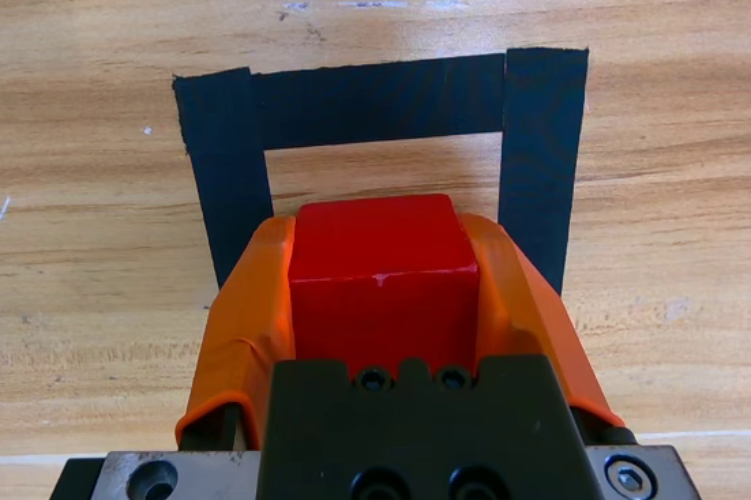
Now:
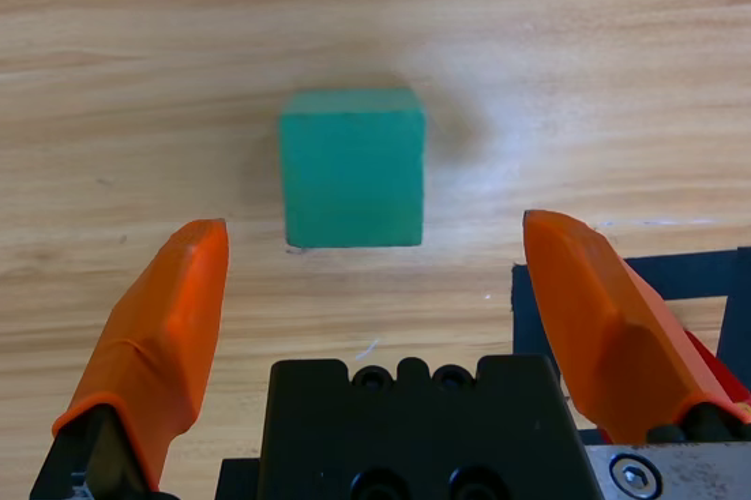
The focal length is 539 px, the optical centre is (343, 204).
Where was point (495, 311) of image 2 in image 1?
[164, 153]
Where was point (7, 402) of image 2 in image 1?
out of view
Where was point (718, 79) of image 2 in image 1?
out of view
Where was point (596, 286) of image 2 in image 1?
on the gripper
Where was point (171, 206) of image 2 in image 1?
out of view
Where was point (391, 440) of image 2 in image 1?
on the gripper
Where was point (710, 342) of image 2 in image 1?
[486, 207]
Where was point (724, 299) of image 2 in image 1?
[498, 137]
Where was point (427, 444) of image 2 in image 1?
on the gripper
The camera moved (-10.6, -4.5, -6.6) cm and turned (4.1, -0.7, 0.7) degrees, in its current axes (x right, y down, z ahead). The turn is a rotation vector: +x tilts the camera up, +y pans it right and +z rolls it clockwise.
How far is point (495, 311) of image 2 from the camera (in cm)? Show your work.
Same point in image 1: (164, 153)
Lens distortion: small
With the camera's turn undone = (164, 153) rotated by (-4.1, 0.7, -0.7) degrees = (172, 194)
Parallax in x = 172 - 495 = -323 px
Pixels from centre = 172 - 343 = -171 px
Depth = (focal length * move right - pixels from centre * move ahead) / parallax = (539 * (-10.6) - (-171) * (-6.6)) / (-323) = (-5713.4 - 1128.6) / (-323) = -6842 / (-323) = 21.2 cm
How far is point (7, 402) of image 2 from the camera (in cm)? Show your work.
Same point in image 1: out of view, so can't triangulate
Estimated depth ~ 23.6 cm
